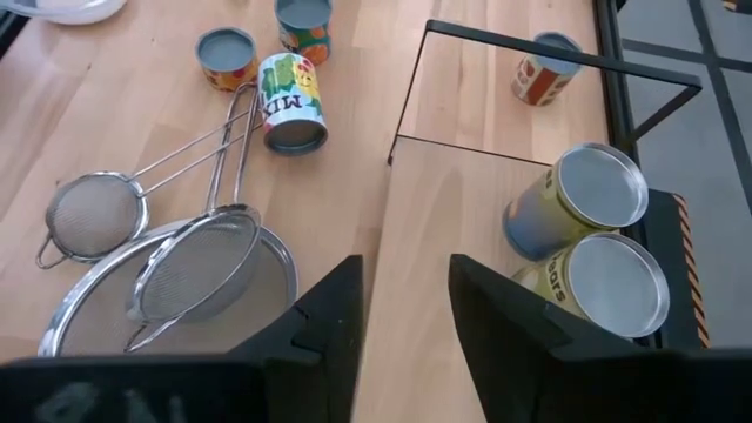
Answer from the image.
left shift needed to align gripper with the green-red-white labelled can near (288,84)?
yes

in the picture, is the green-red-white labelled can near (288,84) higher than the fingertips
yes

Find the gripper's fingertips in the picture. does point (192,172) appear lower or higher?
higher

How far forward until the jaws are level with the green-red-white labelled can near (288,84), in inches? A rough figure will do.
12

